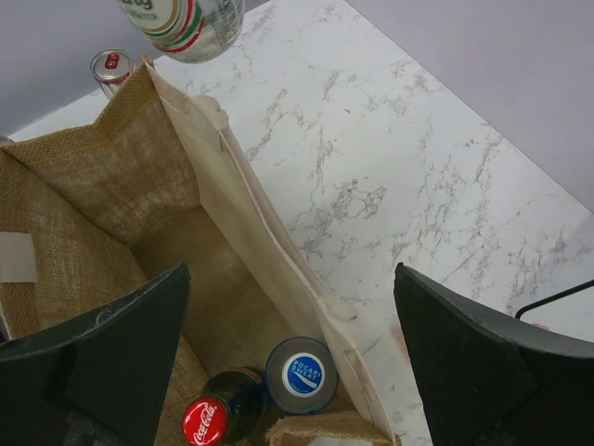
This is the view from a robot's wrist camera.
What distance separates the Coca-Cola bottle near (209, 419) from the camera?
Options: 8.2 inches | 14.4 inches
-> 8.2 inches
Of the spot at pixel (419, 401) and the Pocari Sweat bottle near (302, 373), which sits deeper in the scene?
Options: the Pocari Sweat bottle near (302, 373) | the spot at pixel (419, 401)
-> the spot at pixel (419, 401)
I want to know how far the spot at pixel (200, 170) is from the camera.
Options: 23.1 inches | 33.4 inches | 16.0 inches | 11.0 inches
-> 16.0 inches
